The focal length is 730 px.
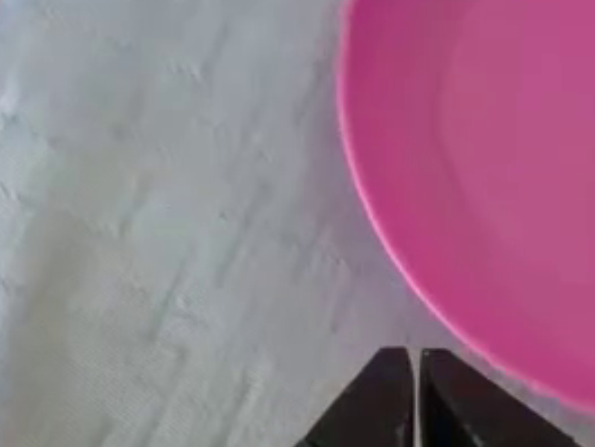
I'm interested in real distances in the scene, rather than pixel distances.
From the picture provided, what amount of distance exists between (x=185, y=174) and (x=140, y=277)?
3.4 cm

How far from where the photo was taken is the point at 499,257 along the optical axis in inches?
8.37

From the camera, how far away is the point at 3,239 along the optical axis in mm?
218

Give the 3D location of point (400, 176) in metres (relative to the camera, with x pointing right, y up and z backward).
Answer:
(0.031, 0.014, -0.213)

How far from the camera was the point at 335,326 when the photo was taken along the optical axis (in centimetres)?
21.4

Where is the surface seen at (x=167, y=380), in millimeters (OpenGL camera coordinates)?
(-37, -45, -210)

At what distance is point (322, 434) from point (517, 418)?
0.021 m

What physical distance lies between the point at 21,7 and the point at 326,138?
0.337 feet

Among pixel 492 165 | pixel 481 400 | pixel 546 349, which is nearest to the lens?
pixel 481 400

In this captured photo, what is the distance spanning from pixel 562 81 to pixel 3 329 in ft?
0.610

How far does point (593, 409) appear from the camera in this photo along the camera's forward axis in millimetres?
189

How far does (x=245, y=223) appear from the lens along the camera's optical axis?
0.221 m

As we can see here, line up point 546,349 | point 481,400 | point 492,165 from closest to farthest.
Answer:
1. point 481,400
2. point 546,349
3. point 492,165

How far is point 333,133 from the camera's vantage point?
0.229 m

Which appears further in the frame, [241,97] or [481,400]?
[241,97]

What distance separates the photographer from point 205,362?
21.1 cm

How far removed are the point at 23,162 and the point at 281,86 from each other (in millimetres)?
81

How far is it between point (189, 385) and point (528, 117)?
132mm

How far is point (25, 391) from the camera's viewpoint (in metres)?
0.208

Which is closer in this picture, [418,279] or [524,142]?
[418,279]

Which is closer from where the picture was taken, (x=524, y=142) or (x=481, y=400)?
(x=481, y=400)

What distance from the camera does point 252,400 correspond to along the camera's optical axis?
20.9 centimetres

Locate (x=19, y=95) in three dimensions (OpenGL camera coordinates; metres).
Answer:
(-0.083, 0.038, -0.227)
